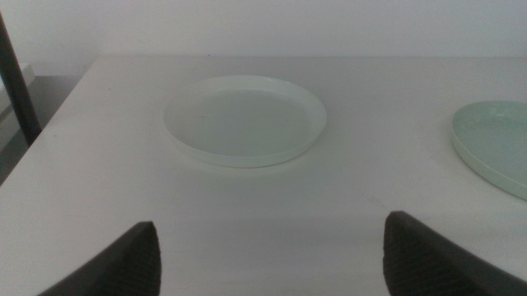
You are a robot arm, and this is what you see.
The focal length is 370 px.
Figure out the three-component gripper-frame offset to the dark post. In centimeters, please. left: 24.9 / up: 0.0 / forward: 27.1
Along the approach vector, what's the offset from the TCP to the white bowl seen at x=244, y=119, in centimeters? 32.2
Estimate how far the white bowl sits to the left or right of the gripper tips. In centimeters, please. left: 2.5
